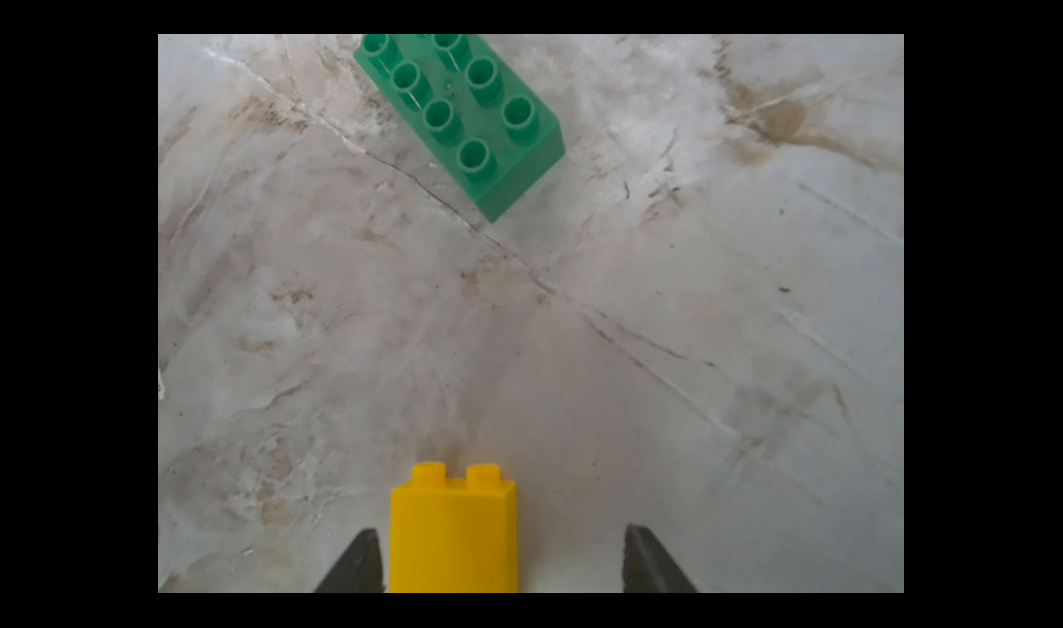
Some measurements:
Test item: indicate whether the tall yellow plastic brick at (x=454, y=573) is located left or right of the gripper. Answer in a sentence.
Measured against the claw, the tall yellow plastic brick at (x=454, y=573) lies left.

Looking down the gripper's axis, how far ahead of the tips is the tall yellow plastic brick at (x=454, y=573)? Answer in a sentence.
The forward offset of the tall yellow plastic brick at (x=454, y=573) from the gripper's fingertips along the approach axis is 13 millimeters.

